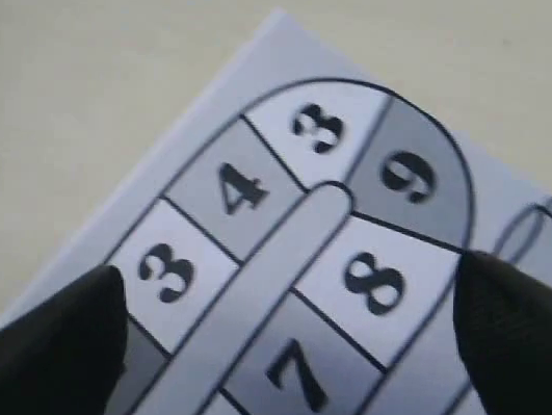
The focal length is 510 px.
| camera distance difference the point at (365,250) vs the point at (95,330) | 4.1 inches. |
| the point at (237,330)/the point at (141,59) farther from lens | The point at (141,59). |
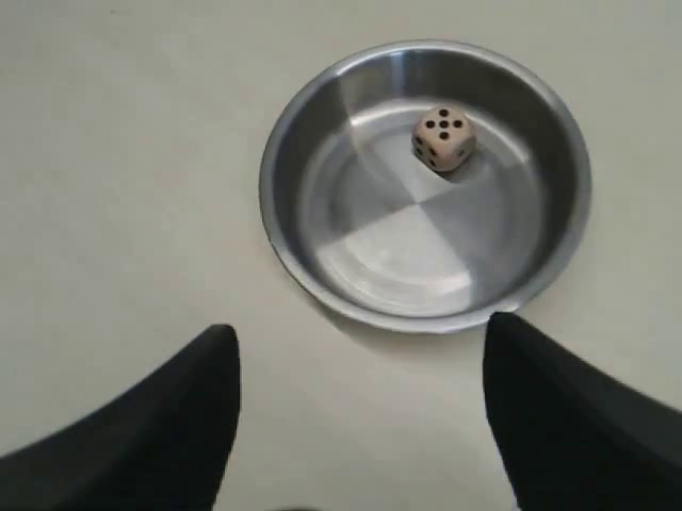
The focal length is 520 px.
| camera distance difference the point at (334,248) vs the point at (578,208) | 2.1 inches. |
